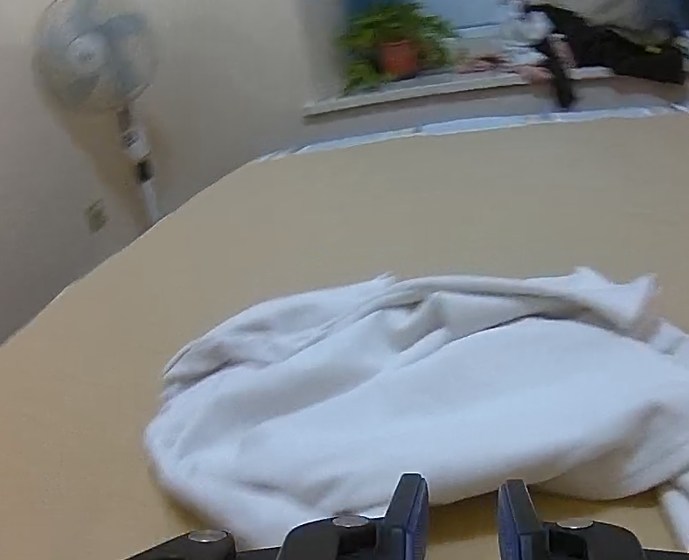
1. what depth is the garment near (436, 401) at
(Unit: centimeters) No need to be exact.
43 cm
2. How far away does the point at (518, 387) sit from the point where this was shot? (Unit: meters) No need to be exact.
0.43 m
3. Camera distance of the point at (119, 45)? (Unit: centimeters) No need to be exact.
201 cm
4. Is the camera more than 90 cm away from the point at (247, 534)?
no
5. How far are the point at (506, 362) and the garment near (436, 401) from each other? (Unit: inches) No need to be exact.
2 in
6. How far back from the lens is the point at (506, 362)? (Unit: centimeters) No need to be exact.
45 cm
